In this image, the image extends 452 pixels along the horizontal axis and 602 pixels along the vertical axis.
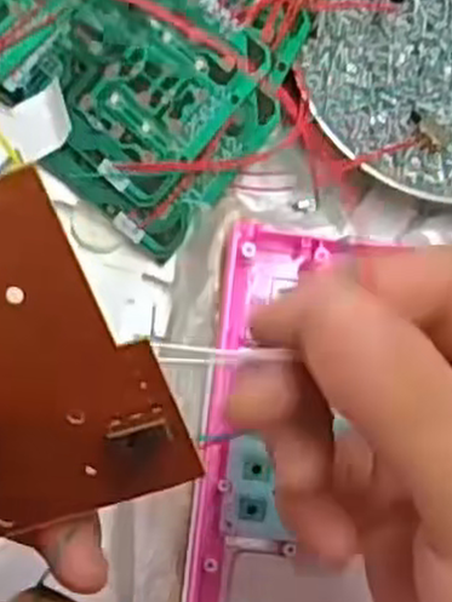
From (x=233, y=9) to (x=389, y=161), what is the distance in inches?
3.17

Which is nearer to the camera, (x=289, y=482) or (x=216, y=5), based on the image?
(x=289, y=482)

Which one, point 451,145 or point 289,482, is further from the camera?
point 451,145

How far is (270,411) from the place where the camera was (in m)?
0.177

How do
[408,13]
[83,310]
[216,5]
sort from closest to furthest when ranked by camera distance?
[83,310] < [216,5] < [408,13]

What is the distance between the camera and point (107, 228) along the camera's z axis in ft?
1.102

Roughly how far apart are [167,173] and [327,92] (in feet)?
0.237

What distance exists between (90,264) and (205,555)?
0.125 m

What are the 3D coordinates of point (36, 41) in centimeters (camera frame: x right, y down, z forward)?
(-6.9, -9.3, 33.3)

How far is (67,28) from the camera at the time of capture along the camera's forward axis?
1.095 ft

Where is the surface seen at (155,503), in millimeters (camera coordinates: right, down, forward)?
(-24, 70, 292)

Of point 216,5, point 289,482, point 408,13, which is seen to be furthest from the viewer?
point 408,13

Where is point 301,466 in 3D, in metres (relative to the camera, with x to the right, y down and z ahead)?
(0.017, 0.037, 0.188)

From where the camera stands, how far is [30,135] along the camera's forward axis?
1.096 ft

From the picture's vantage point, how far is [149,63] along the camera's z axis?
1.083 feet

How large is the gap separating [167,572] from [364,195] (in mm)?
169

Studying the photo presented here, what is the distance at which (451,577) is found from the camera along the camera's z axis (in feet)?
0.540

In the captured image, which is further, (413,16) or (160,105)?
(413,16)

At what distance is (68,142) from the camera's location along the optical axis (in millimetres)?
330

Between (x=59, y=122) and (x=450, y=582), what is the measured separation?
0.749 feet

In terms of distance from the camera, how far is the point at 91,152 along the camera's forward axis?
330mm

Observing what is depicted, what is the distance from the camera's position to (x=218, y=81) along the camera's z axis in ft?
1.074

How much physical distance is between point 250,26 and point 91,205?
8.5cm
